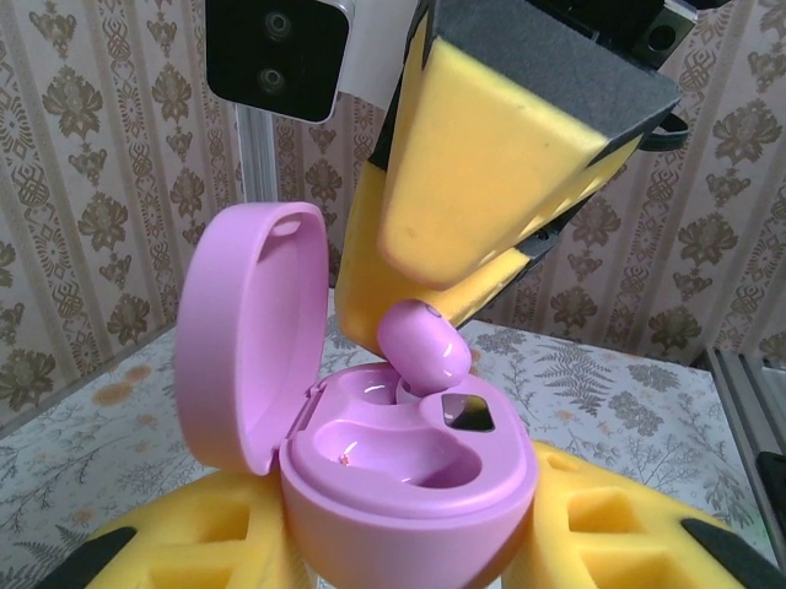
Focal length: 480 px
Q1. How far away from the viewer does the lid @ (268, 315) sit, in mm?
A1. 93 mm

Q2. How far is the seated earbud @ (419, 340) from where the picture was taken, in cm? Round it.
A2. 9 cm

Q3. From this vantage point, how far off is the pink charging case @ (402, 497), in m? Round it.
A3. 0.06 m

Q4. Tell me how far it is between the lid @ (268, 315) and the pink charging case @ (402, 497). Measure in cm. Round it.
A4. 5 cm

